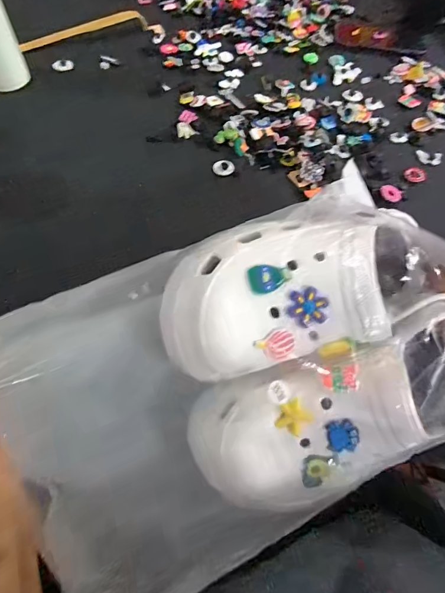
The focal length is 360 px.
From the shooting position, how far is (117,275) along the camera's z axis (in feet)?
0.977

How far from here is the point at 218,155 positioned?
486 mm

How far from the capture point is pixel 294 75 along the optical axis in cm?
58.9

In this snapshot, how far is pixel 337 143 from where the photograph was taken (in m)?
0.519

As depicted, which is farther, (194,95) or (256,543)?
(194,95)

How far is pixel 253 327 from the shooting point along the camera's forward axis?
26.0 cm

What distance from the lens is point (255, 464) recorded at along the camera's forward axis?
270 millimetres

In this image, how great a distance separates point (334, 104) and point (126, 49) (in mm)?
363

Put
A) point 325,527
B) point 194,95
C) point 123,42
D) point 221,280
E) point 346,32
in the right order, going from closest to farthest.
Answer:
point 221,280 < point 325,527 < point 194,95 < point 123,42 < point 346,32

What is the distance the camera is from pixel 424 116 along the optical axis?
0.547 m

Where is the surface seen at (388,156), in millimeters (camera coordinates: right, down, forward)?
(234, -201, 516)

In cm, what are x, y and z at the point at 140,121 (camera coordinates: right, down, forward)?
(-12.1, -26.0, 51.1)

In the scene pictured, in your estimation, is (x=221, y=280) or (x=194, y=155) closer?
(x=221, y=280)

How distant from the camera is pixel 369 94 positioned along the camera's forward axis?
59.3 cm

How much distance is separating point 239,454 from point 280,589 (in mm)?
194

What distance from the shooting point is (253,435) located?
0.269 metres

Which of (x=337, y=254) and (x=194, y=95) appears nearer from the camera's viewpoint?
(x=337, y=254)

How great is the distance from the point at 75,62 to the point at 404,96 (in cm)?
54.5

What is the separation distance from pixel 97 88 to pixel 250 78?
0.820 ft

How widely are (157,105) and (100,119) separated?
89 mm

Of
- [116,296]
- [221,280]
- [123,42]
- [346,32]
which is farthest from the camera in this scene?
[346,32]

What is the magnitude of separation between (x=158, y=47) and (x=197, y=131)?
22.8 centimetres

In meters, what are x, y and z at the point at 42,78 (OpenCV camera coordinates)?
(-0.294, -0.358, 0.549)
